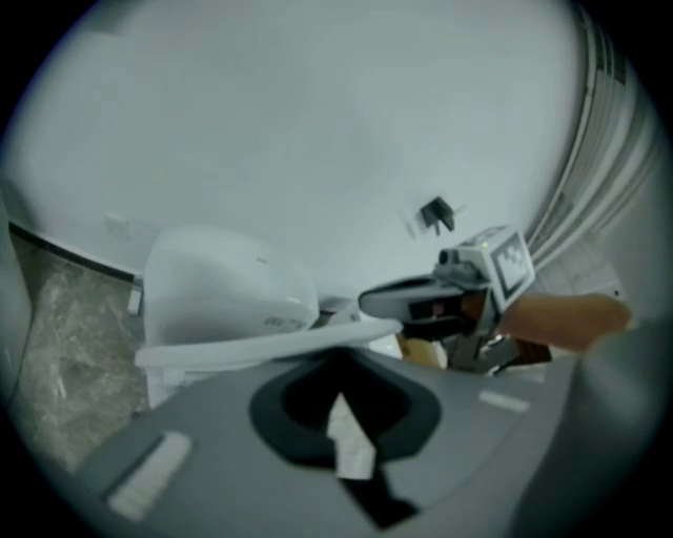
Which one is less deep in the scene, point (408, 270) or the domed lid at (226, 285)?

the domed lid at (226, 285)

Q: distance between point (398, 317) and the domed lid at (226, 285)?

9.7 inches

For this image, determine the depth of point (323, 284).

35.4 inches

Camera distance of point (373, 150)?

14.2 inches

Tell me the distance from the camera to point (361, 265).

33.0 inches

Who's closer to the camera, point (340, 209) or point (398, 317)?

point (398, 317)

distance camera point (233, 280)

9.1 inches

